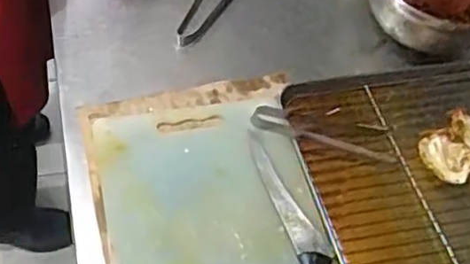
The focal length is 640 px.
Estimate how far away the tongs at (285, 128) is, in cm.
75.0
